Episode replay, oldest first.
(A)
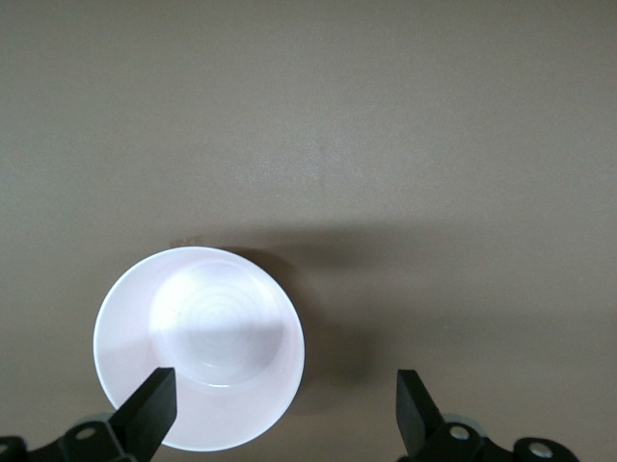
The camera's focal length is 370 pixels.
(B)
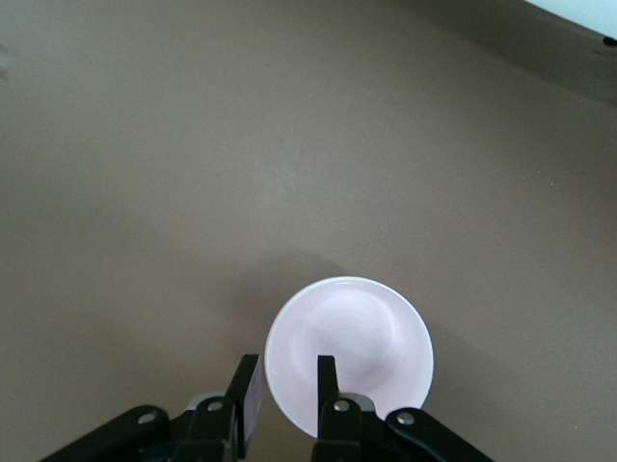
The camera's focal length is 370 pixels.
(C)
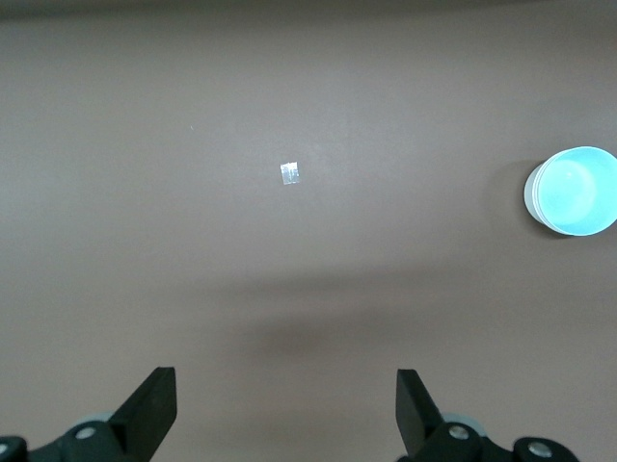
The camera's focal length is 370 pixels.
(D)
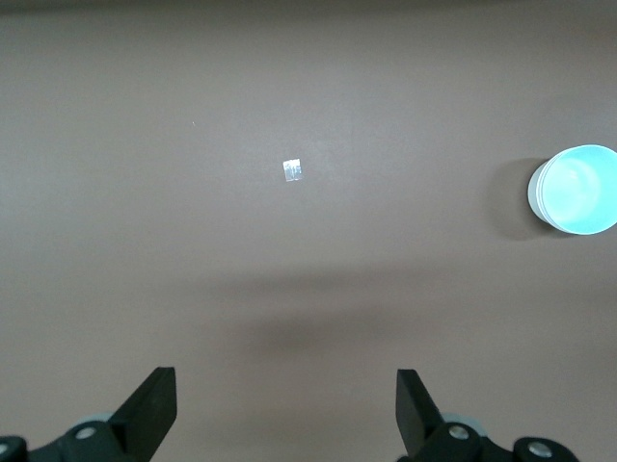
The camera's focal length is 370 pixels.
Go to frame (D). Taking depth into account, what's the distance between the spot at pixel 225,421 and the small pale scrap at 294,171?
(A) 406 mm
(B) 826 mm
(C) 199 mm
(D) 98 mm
(A)
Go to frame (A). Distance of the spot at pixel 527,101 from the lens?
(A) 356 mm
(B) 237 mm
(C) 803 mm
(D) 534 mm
(B)
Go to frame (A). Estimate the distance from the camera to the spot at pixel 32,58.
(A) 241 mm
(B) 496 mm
(A)
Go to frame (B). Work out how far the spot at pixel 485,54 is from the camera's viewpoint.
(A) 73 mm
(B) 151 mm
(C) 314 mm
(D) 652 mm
(C)
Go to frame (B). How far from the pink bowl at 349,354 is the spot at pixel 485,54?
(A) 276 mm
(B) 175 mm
(A)
